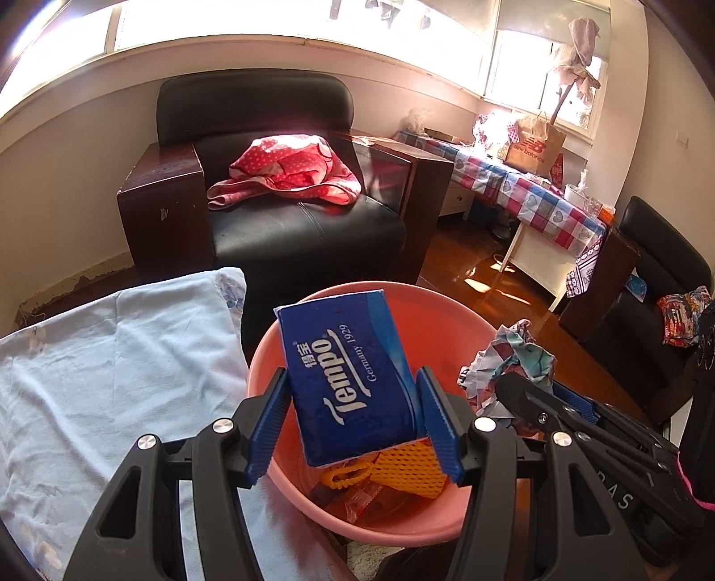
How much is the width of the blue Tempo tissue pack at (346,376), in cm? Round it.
~5 centimetres
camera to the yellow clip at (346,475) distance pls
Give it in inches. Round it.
~10 inches
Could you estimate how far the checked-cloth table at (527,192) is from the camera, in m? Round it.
~1.03 metres
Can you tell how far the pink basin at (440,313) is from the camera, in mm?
~268 millimetres
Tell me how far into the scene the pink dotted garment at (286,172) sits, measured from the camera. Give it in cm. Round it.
~77 centimetres
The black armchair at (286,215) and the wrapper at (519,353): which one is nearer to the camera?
The wrapper
